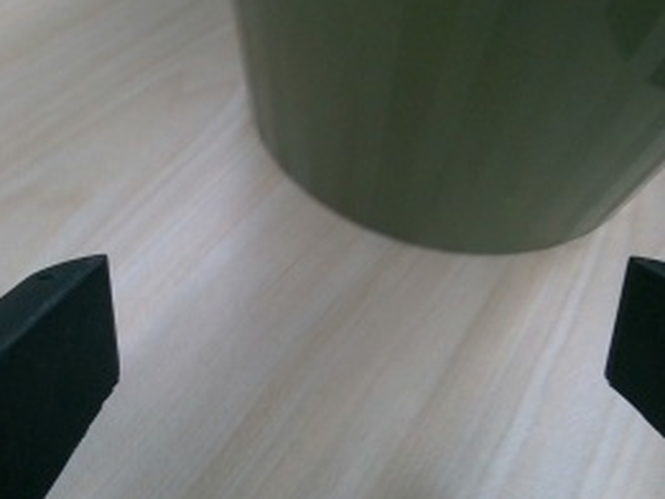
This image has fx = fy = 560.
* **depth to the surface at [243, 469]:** 145mm
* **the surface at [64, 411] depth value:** 77mm
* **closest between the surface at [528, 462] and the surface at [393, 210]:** The surface at [528, 462]
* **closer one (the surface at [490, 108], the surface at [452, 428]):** The surface at [490, 108]
